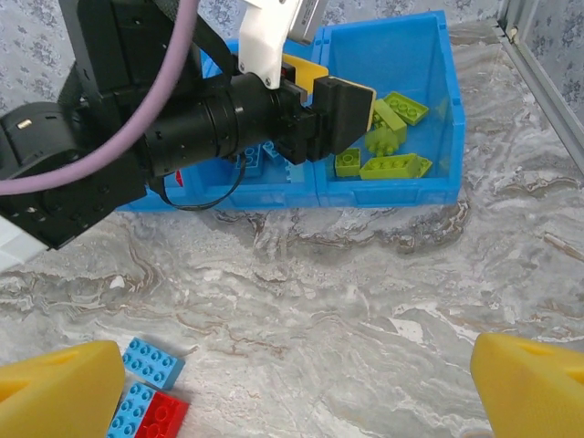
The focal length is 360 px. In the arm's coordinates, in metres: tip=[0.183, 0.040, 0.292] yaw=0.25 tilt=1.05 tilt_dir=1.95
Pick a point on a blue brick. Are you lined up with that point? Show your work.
Blue brick: pixel (149, 362)
Spot straight below the gripper: (364, 429)
Error right in the image ≈ -0.218 m
Error up in the image ≈ 0.065 m
Image right, in the arm's axes = (cos(yaw), sin(yaw)) = (cos(0.25), sin(0.25)) = (0.969, 0.247)
Image up, in the arm's axes = (-sin(yaw), cos(yaw)) = (-0.247, 0.969)
Move = error right · image right + error up · image up = -0.218 · (0.969, 0.247) + 0.065 · (-0.247, 0.969) = (-0.227, 0.009) m
Goal = tip + move = (0.183, 0.040) + (-0.227, 0.009) = (-0.044, 0.049) m
Distance to move = √((-0.227)² + 0.009²) = 0.227 m
Lined up (within 0.02 m)? 0.227 ≥ 0.02, so no
